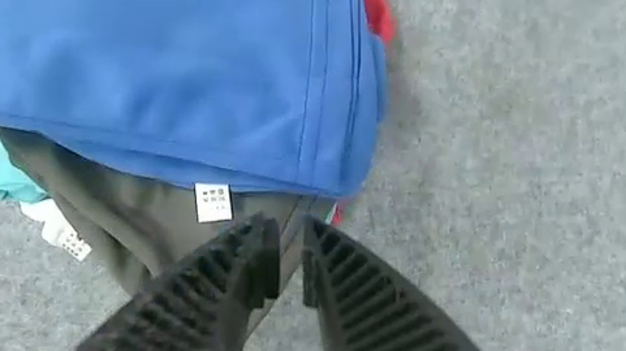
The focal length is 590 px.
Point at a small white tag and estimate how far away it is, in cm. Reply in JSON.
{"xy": [214, 203], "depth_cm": 25.2}
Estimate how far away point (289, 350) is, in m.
0.321
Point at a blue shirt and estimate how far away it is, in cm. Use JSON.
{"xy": [167, 46], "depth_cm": 25.0}
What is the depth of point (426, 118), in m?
0.354
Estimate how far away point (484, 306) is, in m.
0.343
